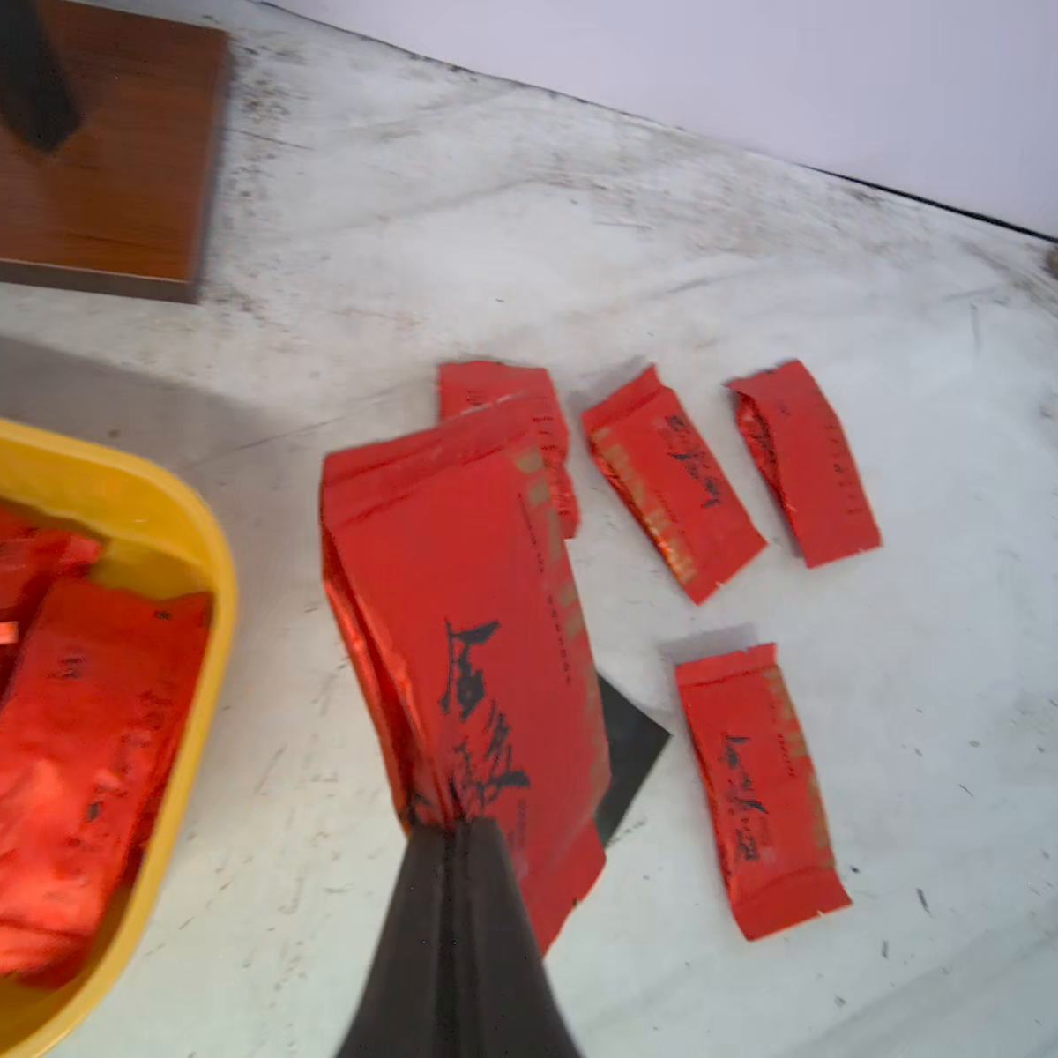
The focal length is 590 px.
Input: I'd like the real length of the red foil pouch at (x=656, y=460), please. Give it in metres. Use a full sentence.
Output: The longest side of the red foil pouch at (x=656, y=460) is approximately 0.103 m.
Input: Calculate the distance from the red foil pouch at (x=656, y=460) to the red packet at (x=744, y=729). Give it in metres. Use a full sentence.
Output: The actual distance between the red foil pouch at (x=656, y=460) and the red packet at (x=744, y=729) is close to 0.122 m.
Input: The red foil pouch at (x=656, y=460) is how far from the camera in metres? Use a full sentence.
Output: The camera depth at the red foil pouch at (x=656, y=460) is 0.296 m.
